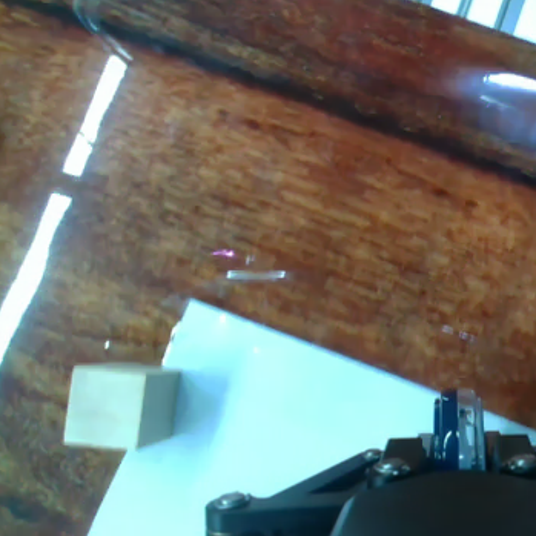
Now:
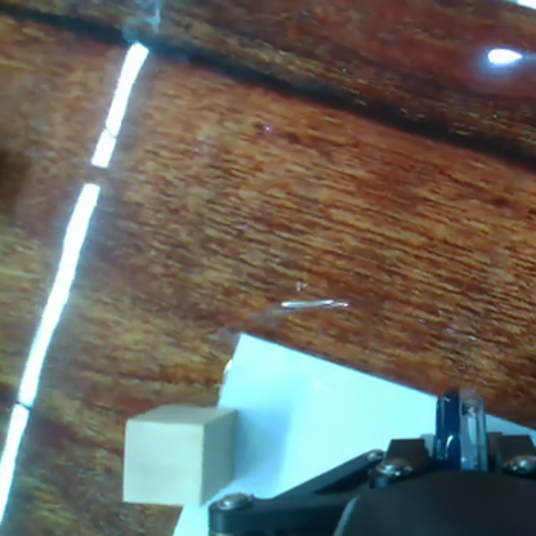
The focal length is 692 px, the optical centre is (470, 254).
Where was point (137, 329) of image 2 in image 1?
[93, 292]
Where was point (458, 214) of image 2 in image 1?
[401, 202]
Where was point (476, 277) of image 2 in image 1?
[414, 260]
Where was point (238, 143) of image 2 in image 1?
[202, 127]
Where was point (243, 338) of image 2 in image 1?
[191, 305]
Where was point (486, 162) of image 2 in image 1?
[429, 155]
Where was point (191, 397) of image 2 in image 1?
[138, 356]
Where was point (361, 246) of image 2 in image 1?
[309, 226]
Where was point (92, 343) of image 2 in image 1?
[50, 302]
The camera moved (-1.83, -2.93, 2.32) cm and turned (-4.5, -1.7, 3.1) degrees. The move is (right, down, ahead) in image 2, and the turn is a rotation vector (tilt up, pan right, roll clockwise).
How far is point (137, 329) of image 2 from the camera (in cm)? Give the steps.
In image 1: (93, 292)
Lens distortion: small
Without the rotation = (93, 292) rotated by (4.5, 1.7, -3.1) degrees = (121, 257)
Shift in y = 257 − 329 = -72 px
Pixels from centre = 257 − 254 = 3 px
Depth = (focal length × move down − pixels from centre × move ahead) / shift = (692 × (-2.93) − 3 × 2.32) / (-72) = (-2027.56 − 6.96) / (-72) = -2034.52 / (-72) = 28.3 cm
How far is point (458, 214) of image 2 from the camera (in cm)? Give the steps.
In image 1: (401, 202)
Lens distortion: small
Without the rotation = (401, 202) rotated by (4.5, 1.7, -3.1) degrees = (417, 150)
Shift in y = 150 − 214 = -64 px
Pixels from centre = 150 − 254 = -104 px
Depth = (focal length × move down − pixels from centre × move ahead) / shift = (692 × (-2.93) − (-104) × 2.32) / (-64) = (-2027.56 − (-241.28)) / (-64) = -1786.28 / (-64) = 27.9 cm
